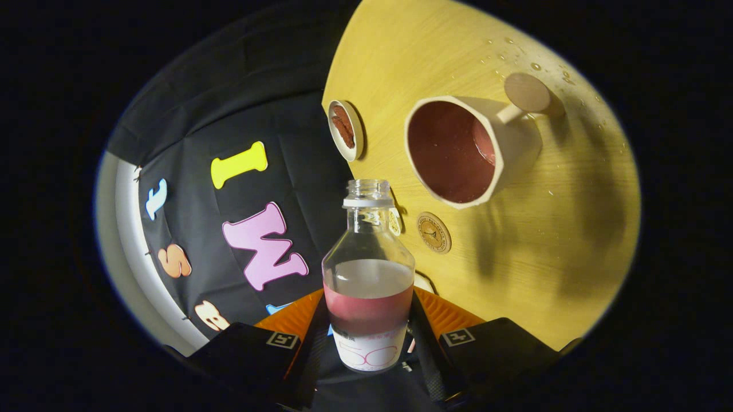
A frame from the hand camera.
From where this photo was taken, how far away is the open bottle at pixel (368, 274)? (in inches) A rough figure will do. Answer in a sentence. Relative to the camera, the open bottle at pixel (368, 274) sits at a depth of 4 in.
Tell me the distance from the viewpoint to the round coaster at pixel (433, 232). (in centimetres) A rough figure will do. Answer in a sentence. The range from the camera to the round coaster at pixel (433, 232) is 38 cm.
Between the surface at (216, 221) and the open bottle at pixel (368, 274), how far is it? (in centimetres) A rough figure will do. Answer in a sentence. The actual distance between the open bottle at pixel (368, 274) and the surface at (216, 221) is close to 84 cm.
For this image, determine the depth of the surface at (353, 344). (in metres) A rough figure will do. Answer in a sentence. The distance from the camera to the surface at (353, 344) is 0.10 m.
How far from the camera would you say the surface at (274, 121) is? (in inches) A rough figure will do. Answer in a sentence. Measured from the camera, the surface at (274, 121) is 27 in away.
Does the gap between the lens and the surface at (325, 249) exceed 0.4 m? Yep.
